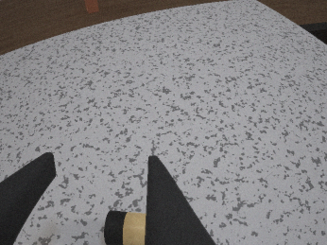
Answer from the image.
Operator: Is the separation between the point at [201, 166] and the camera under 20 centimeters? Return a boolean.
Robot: False
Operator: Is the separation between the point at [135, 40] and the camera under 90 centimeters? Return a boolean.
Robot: True
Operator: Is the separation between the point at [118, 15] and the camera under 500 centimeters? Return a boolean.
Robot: True
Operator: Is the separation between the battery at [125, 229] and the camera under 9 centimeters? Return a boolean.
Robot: False
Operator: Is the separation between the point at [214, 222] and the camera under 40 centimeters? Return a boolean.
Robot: True
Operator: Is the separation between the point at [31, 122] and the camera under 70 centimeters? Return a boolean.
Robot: True
